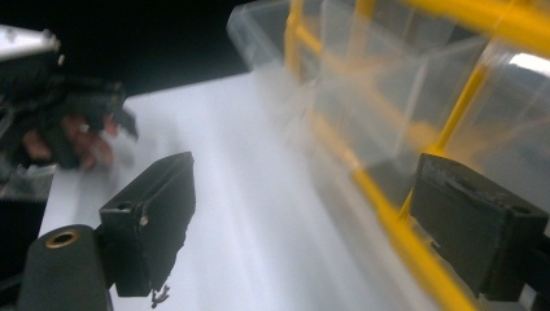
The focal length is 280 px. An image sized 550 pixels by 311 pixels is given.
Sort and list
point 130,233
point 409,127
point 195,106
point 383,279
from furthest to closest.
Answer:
point 195,106
point 383,279
point 409,127
point 130,233

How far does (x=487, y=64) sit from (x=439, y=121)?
45 millimetres

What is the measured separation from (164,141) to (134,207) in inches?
14.18

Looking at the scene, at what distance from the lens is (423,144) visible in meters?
0.20

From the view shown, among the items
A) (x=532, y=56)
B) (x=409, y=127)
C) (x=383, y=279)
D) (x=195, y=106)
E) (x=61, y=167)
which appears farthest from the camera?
(x=195, y=106)

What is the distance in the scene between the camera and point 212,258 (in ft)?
0.92

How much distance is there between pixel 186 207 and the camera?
86mm

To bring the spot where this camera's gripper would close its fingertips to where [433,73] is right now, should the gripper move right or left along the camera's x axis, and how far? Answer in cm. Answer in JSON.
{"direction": "right", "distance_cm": 7.6}

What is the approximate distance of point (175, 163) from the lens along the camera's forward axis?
0.08m

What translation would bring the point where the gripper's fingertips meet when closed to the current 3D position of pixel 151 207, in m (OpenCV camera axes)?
(-0.038, 0.006, -0.045)

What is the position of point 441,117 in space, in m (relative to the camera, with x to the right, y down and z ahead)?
(0.107, -0.024, 0.179)

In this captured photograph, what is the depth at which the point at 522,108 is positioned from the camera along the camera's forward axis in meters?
0.14

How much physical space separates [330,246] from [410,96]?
0.18 m

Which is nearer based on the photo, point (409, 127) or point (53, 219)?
point (409, 127)

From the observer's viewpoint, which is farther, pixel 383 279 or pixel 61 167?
pixel 61 167

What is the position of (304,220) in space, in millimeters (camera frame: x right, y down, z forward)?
(32, 71, 304)

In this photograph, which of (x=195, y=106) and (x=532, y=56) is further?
(x=195, y=106)

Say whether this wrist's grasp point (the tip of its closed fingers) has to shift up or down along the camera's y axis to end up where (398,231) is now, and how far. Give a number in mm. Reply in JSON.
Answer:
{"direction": "down", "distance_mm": 65}

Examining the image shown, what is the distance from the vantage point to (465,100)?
0.16 metres

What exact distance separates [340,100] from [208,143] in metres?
0.28

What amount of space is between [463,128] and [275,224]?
196 mm

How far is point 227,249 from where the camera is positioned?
28.6 centimetres

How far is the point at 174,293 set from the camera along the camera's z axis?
0.26 meters

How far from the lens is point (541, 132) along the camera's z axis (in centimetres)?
13.7

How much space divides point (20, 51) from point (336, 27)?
26.9 centimetres

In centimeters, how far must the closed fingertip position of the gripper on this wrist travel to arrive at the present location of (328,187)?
23.0

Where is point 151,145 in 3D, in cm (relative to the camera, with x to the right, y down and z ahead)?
(-17.3, -1.3, 39.4)
